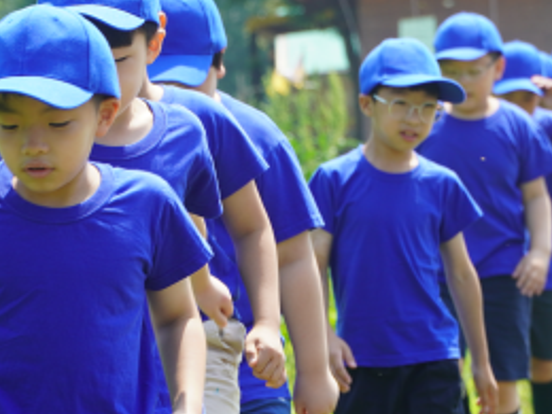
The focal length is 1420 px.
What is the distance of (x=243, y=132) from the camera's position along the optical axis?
3657 millimetres

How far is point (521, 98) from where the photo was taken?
7.21 metres

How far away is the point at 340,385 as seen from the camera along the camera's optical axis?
14.8 feet

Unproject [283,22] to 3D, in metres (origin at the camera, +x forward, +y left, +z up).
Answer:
(29.72, -0.15, 3.86)

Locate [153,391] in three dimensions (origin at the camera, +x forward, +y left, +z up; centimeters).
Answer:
(295, 25, -38)

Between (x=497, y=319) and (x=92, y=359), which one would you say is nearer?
(x=92, y=359)

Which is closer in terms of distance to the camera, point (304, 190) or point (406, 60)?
point (304, 190)

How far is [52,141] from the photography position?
2.82m

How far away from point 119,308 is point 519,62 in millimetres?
4778

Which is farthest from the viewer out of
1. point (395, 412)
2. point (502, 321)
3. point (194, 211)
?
point (502, 321)

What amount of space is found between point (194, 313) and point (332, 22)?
25.6 m

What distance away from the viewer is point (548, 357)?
667 cm

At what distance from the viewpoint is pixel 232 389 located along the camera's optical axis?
143 inches

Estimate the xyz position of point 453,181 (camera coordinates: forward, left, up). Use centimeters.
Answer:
(492, -61, 9)

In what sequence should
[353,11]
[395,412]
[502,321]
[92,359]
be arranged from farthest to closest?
[353,11] > [502,321] > [395,412] > [92,359]

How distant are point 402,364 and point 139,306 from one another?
1.97 meters

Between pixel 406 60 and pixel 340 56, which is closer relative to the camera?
pixel 406 60

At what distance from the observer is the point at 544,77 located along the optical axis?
7285 millimetres

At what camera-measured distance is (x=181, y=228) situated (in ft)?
9.80

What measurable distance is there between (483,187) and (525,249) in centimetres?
35

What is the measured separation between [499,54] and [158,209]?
3575 millimetres

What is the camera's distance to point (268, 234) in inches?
143

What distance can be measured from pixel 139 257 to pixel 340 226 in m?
2.08
